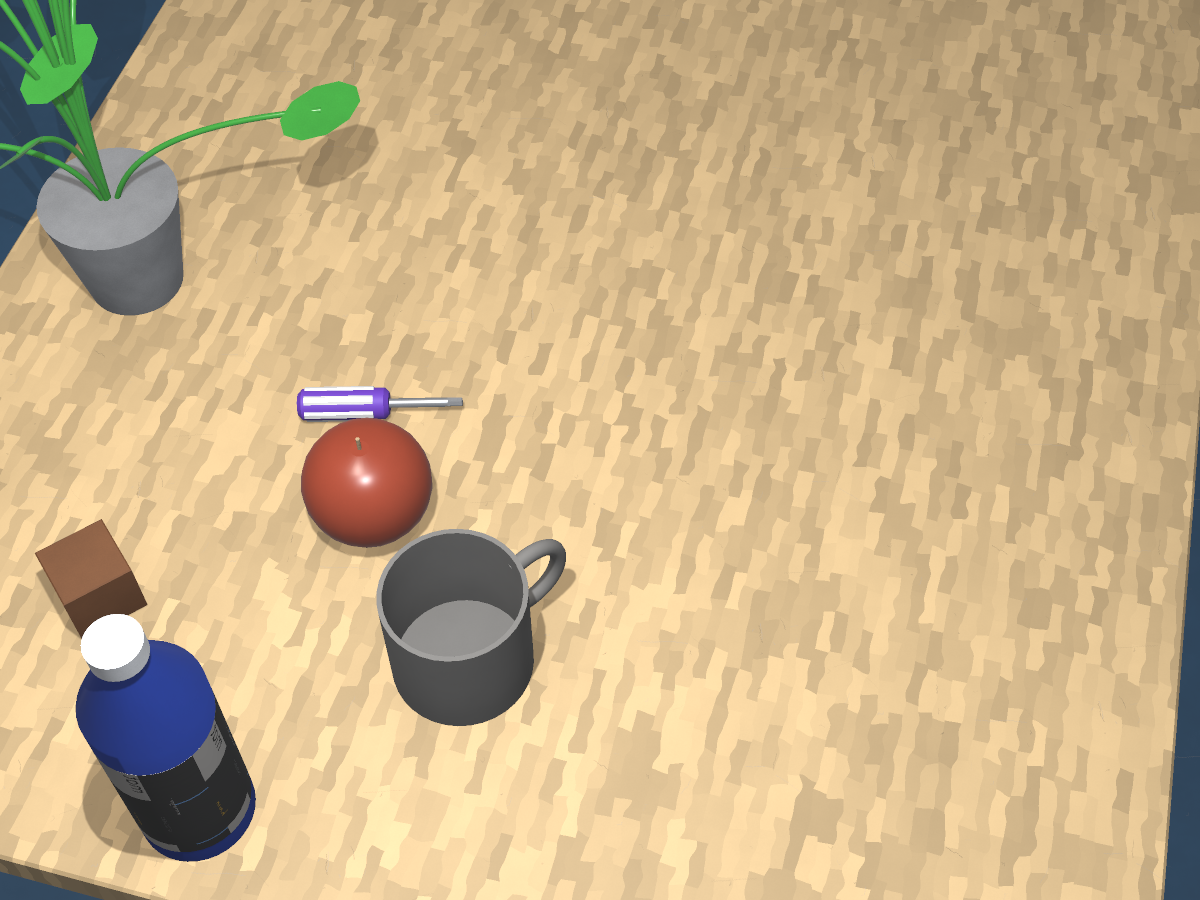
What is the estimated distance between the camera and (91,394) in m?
1.132

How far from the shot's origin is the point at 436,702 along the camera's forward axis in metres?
0.968

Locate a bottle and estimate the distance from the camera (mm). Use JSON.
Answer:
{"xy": [163, 741], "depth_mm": 828}

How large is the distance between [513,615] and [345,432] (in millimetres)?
153

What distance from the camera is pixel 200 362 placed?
1148mm

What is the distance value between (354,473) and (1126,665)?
485 mm

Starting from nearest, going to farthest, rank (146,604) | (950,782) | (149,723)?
(149,723)
(950,782)
(146,604)

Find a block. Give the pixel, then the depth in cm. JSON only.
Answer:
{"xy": [91, 576], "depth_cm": 99.9}

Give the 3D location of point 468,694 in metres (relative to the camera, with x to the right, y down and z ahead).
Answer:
(-0.076, 0.141, 0.958)

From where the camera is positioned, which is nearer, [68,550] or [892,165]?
[68,550]

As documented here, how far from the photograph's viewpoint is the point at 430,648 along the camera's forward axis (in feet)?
3.333

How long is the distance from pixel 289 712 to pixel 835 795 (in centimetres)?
32.8

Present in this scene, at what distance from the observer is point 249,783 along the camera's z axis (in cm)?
94.8

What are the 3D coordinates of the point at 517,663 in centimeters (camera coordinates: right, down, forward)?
(-4.8, 12.4, 96.6)

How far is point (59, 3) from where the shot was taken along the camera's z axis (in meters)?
0.996

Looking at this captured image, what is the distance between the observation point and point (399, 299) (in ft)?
3.869

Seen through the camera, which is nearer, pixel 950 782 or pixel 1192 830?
pixel 950 782

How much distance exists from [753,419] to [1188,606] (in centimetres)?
84.6

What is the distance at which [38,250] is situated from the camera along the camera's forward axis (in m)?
1.207
